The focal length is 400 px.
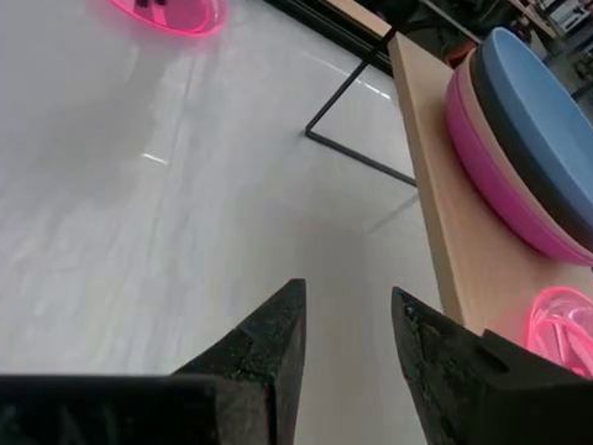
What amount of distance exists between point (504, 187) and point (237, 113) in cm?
26.1

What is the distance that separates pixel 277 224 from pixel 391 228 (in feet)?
0.50

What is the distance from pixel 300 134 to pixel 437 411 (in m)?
0.39

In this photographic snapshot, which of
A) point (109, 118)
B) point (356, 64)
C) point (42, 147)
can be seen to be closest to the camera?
point (42, 147)

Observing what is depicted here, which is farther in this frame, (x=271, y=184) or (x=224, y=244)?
(x=271, y=184)

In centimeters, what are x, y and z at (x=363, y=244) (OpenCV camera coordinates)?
(7.0, 2.2, 41.2)

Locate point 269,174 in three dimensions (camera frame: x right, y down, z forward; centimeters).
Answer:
(-2.5, -4.6, 38.6)

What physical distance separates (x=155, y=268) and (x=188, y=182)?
0.08 m

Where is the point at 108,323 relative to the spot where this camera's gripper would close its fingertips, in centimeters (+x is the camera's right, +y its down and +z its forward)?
(-13.0, 4.4, 14.0)

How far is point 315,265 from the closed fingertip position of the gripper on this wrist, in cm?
25.6

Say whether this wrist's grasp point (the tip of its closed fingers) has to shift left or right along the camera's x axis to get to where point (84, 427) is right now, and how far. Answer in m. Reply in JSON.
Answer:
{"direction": "left", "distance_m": 0.033}

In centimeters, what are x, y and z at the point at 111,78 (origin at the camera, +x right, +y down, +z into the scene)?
(-15.6, -12.2, 33.9)

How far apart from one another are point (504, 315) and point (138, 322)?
0.23 metres

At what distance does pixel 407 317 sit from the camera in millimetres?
89

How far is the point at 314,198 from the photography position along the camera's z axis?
405 millimetres

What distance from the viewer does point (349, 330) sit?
1.141ft

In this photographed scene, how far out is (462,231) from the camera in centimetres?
24.3

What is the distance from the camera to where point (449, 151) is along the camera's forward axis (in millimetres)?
286

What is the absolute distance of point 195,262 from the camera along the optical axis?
301 millimetres

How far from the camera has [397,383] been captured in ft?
1.14

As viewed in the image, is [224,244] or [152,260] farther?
[224,244]

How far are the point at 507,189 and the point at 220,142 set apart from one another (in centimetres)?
24.4

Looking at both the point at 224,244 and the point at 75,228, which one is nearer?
the point at 75,228

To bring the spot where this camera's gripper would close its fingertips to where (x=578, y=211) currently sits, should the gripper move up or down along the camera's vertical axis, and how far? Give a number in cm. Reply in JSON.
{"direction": "up", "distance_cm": 2.5}

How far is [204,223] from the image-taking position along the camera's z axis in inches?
12.62

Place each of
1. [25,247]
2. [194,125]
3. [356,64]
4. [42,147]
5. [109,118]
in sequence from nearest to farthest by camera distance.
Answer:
1. [25,247]
2. [42,147]
3. [109,118]
4. [194,125]
5. [356,64]

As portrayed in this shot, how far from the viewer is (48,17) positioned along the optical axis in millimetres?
334
